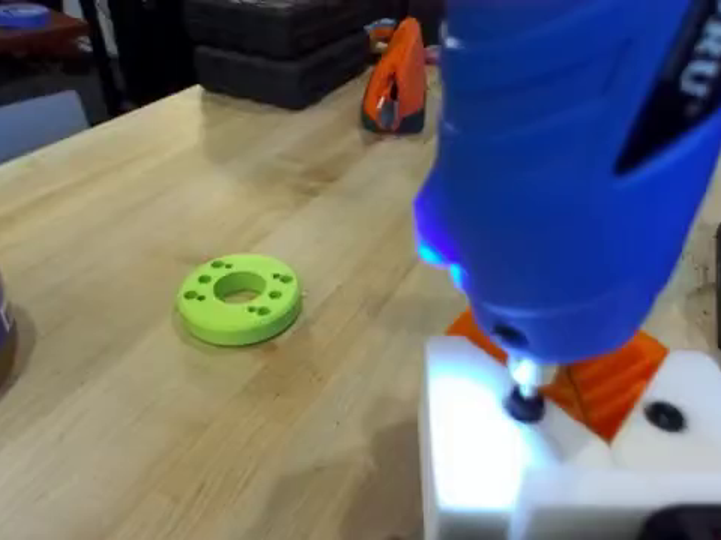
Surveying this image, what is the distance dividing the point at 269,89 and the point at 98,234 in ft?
1.095

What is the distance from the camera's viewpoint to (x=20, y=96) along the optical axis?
4.940ft

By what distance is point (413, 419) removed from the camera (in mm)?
342

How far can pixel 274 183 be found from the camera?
583 millimetres

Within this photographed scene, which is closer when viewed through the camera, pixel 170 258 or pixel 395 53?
pixel 170 258

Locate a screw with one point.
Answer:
[527,405]

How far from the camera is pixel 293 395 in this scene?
35.8cm

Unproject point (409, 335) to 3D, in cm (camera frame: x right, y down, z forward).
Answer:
(3.7, 4.8, 40.3)

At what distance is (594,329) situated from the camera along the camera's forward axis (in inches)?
3.82

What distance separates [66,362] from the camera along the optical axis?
380mm

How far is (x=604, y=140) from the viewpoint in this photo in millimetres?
76

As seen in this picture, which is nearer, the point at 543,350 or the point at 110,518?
the point at 543,350

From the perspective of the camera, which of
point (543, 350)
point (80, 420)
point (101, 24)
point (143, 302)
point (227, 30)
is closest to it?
point (543, 350)

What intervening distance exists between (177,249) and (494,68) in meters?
0.442

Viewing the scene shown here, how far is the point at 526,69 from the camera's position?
0.077 m

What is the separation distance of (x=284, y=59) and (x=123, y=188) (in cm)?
27.3

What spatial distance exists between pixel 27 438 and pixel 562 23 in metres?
0.365

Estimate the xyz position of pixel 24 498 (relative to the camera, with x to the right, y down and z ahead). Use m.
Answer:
(-0.177, 0.121, 0.302)
